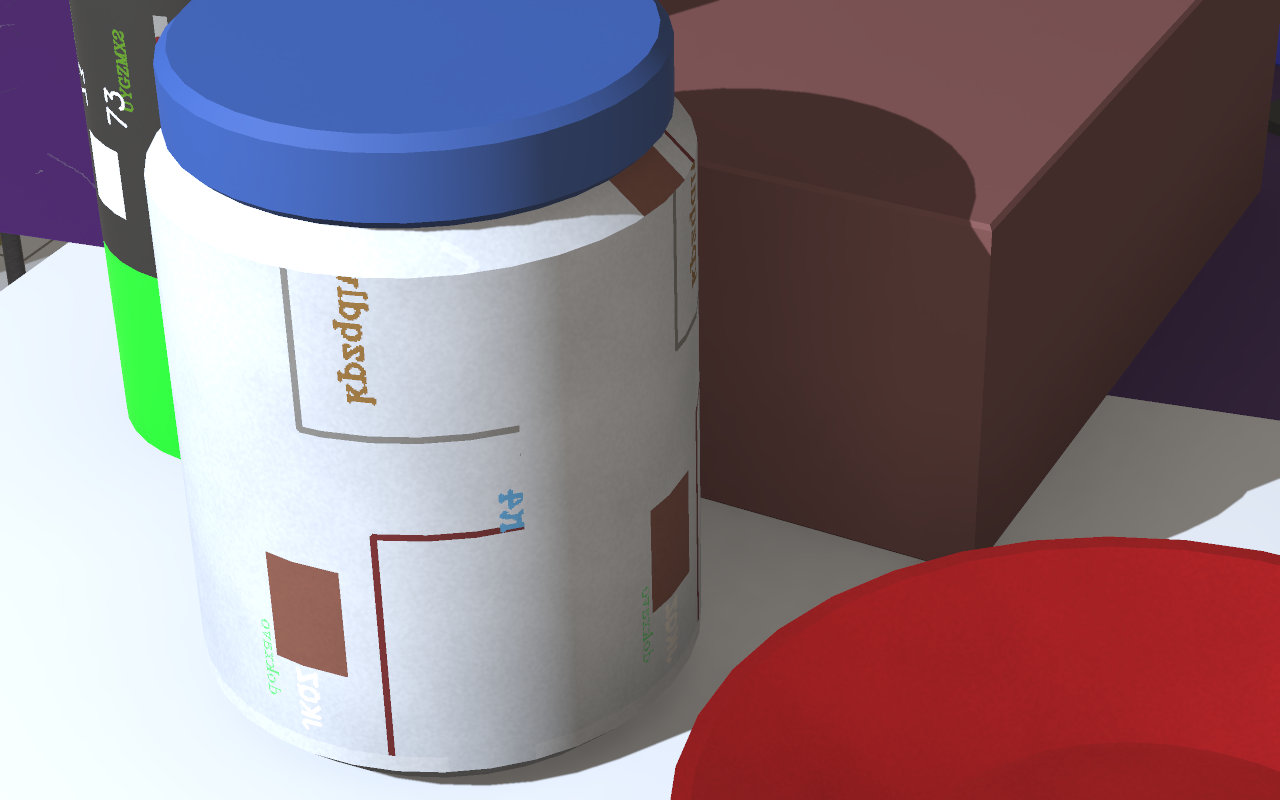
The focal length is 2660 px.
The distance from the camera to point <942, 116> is 0.48 m.
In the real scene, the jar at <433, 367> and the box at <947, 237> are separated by 0.10 m, point to point.
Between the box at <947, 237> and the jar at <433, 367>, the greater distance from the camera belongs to the box.
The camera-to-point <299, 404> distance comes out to 0.39 m.
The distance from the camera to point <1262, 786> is 0.42 m.
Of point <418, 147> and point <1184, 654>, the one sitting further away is point <1184, 654>.
